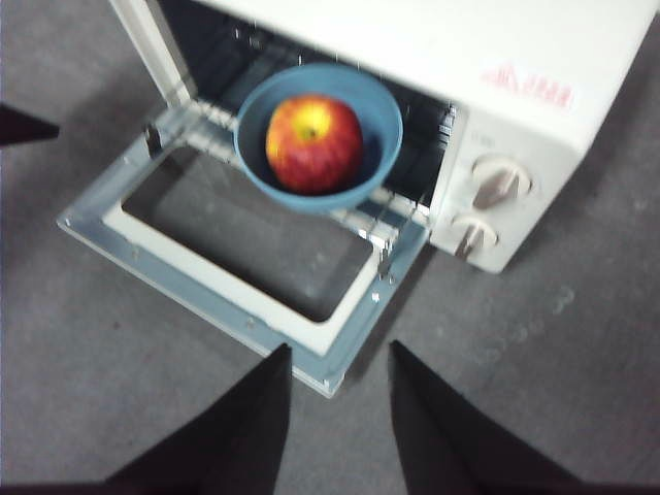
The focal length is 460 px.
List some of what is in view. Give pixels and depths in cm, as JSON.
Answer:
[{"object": "door", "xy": [205, 299], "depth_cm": 38.3}, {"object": "apple", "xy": [315, 143], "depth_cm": 32.5}, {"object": "bowl", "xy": [384, 119], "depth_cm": 33.7}]

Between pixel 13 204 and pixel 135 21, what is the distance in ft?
0.778

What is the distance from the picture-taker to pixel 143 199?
0.467 meters

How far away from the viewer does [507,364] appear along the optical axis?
15.15 inches

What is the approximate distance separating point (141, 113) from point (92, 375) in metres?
0.284

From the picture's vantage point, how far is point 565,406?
0.369 m

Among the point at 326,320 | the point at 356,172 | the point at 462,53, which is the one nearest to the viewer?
the point at 462,53

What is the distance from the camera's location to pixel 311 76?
351mm

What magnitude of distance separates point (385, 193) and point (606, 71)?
0.177 meters

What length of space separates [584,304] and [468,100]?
0.249 meters

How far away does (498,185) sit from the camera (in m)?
0.271

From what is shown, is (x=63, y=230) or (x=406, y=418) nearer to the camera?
(x=406, y=418)

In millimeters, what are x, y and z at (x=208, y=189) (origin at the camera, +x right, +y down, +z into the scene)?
(-131, -58, 470)

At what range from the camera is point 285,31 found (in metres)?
0.280

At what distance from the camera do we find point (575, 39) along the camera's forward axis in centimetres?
26.3

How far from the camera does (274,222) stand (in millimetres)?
451

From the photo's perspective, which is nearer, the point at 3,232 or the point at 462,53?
the point at 462,53

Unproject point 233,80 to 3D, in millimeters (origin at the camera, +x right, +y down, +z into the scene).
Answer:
(-103, -164, 461)
